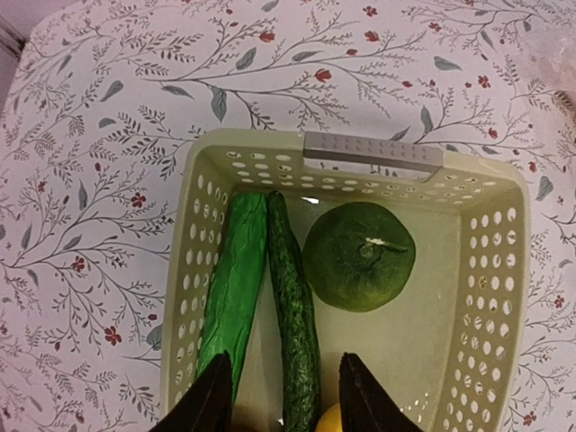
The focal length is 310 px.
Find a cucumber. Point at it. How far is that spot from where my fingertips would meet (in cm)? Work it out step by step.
Where the fingertips would meet: pixel (286, 367), depth ~ 9.4 cm
Cucumber: pixel (292, 292), depth ~ 20.3 cm
Ahead = object depth - fingertip depth = 20.3 - 9.4 = 10.9 cm
Right of the fingertips ~ 0.5 cm
Down from the fingertips ~ 0.3 cm
Total distance = sqrt(ahead**2 + right**2 + down**2) = sqrt(10.9**2 + 0.5**2 + 0.3**2) = 10.9 cm
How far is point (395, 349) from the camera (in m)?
0.215
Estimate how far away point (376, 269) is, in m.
0.176
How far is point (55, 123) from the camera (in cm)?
27.8
